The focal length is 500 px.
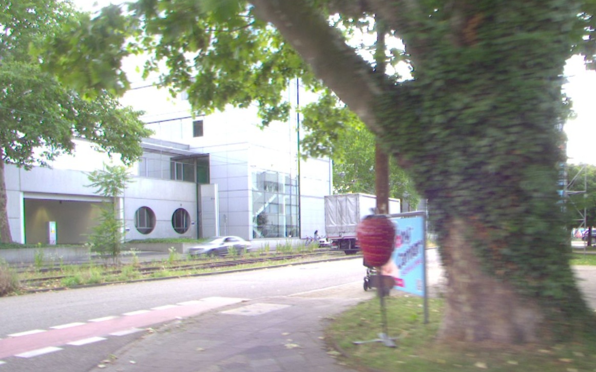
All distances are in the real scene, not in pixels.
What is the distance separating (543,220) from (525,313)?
933 millimetres

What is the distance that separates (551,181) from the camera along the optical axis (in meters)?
3.88

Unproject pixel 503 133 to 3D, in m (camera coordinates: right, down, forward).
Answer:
(1.77, -0.44, 4.20)

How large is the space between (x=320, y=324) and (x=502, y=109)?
4467 mm

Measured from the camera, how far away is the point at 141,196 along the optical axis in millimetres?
47026

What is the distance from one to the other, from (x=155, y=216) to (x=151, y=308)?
129ft

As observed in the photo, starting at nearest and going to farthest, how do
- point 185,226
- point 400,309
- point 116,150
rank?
1. point 400,309
2. point 116,150
3. point 185,226

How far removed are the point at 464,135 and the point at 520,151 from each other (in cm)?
54

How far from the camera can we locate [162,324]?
28.6 feet

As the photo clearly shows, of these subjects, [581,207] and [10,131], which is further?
[10,131]

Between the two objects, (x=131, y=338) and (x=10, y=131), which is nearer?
(x=131, y=338)

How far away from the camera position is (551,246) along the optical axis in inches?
171

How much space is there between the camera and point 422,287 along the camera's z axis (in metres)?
7.02

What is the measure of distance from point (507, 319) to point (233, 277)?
14165 mm

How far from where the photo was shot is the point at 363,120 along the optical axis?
5.10 m

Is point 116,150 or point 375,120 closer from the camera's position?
point 375,120

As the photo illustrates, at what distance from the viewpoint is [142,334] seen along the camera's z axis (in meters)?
7.93

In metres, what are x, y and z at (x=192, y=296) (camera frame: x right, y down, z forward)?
(-2.47, 2.56, 12.28)

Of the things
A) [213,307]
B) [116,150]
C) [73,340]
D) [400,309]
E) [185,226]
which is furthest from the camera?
[185,226]

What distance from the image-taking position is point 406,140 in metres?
4.86

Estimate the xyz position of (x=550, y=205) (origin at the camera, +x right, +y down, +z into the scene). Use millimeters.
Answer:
(2247, 151, 4238)

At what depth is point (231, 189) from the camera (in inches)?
1943

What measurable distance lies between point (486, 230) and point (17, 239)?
130 feet
